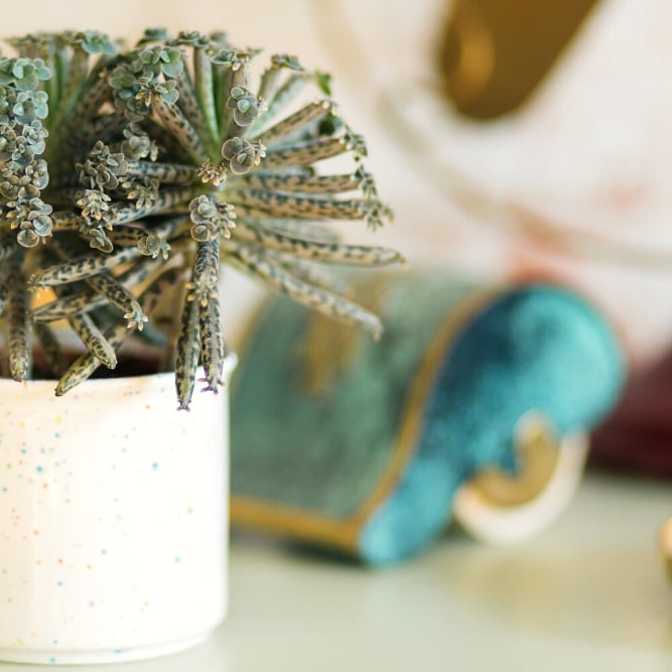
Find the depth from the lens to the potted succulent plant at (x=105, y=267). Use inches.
24.2
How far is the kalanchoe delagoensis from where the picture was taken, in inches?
24.1
